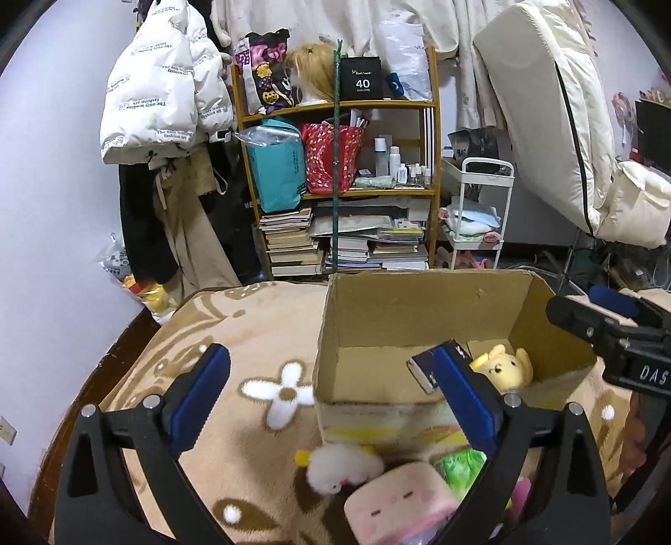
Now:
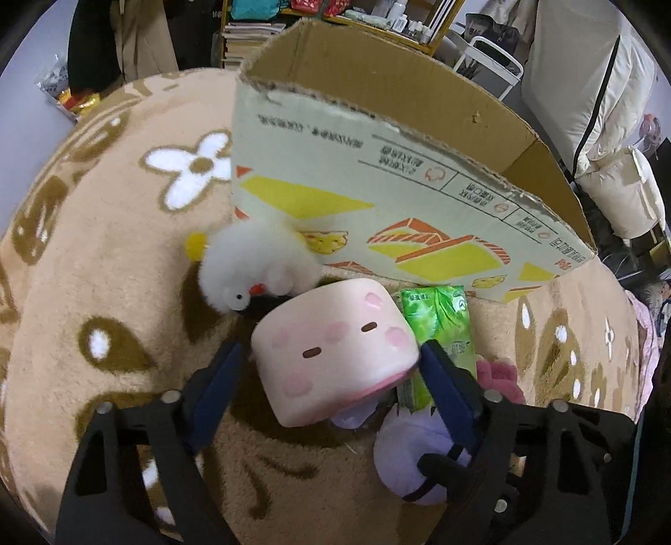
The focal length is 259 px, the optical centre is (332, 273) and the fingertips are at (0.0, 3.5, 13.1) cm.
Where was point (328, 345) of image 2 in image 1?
[386, 507]
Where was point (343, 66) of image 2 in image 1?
[371, 303]
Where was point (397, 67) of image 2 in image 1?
[411, 287]
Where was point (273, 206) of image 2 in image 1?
[347, 437]
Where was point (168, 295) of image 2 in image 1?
[284, 486]
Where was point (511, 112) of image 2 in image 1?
[508, 273]
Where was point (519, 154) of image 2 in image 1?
[521, 306]
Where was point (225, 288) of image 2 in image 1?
[325, 484]
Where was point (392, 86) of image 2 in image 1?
[411, 304]
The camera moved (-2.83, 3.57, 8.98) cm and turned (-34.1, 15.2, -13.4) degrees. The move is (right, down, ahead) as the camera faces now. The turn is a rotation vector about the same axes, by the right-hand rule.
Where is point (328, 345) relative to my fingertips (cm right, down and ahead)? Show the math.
Match in image 1: (386, 507)
Lens distortion: too large to triangulate
Estimated depth ≈ 9.9 cm
Right of the camera = (x - centre x) × depth / focal length = (328 - 332) × 9.9 / 259 = -0.2 cm
Down from the camera = (y - centre y) × depth / focal length = (345 - 273) × 9.9 / 259 = 2.8 cm
Offset = (right, down, depth) - fingertips = (-0.2, 2.8, 9.9) - (0.0, 3.5, 13.1) = (-0.2, -0.7, -3.2) cm
Between the fingers? maybe
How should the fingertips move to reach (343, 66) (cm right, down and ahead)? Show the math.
Match in image 1: (371, 303)
Lens distortion: too large to triangulate
Estimated depth ≈ 15.6 cm
Right of the camera ≈ 0.9 cm
Down from the camera ≈ -16.3 cm
Offset = (right, down, depth) - fingertips = (0.9, -16.3, 15.6) - (0.0, 3.5, 13.1) = (0.9, -19.8, 2.5) cm
Between the fingers? no
